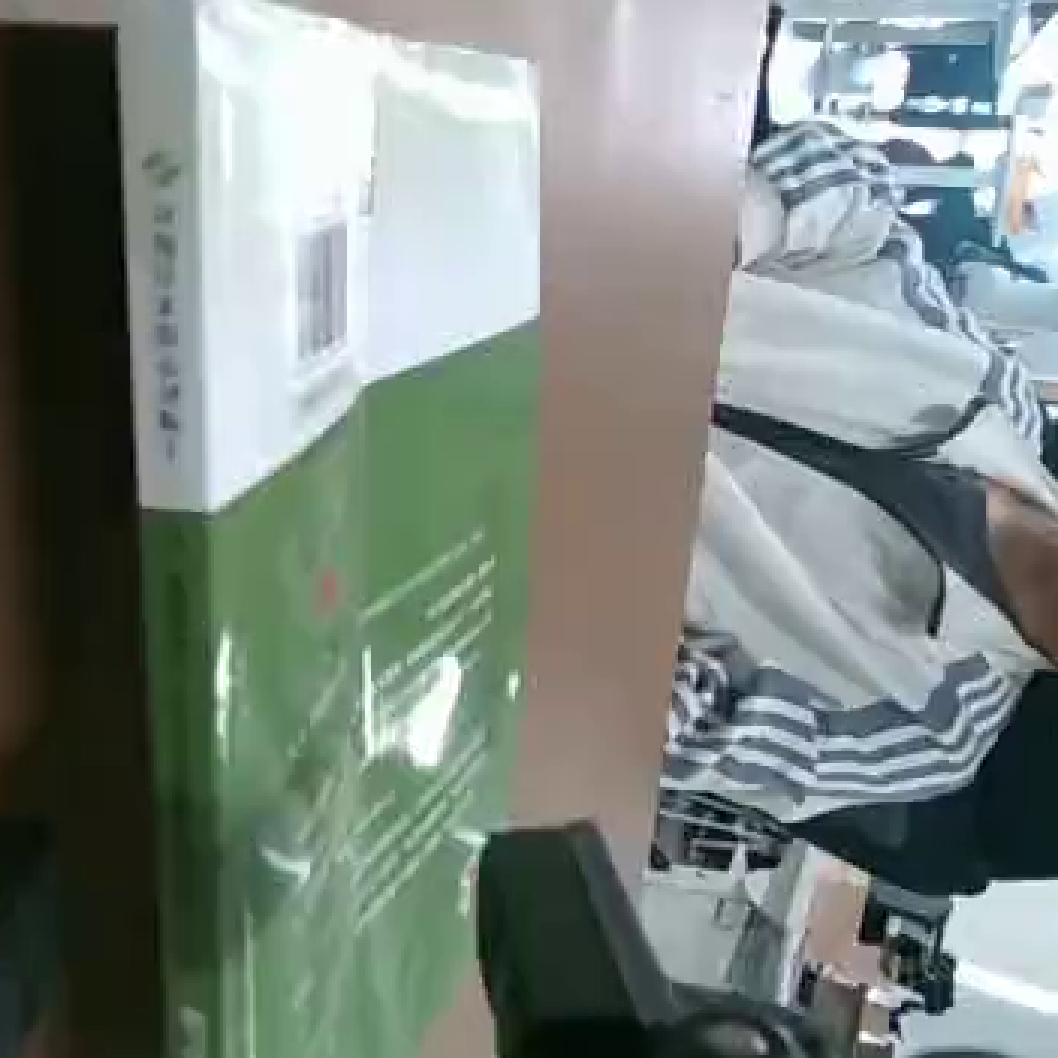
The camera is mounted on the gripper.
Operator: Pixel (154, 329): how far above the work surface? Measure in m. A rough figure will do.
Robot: about 0.03 m
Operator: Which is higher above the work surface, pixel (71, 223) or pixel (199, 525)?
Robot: pixel (199, 525)
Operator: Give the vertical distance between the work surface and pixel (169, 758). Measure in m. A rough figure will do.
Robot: about 0.03 m
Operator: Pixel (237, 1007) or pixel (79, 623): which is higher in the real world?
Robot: pixel (237, 1007)
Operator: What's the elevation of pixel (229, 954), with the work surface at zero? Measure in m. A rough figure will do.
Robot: about 0.04 m
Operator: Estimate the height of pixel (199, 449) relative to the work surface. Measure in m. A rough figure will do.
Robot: about 0.04 m
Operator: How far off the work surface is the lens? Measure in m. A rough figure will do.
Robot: about 0.12 m
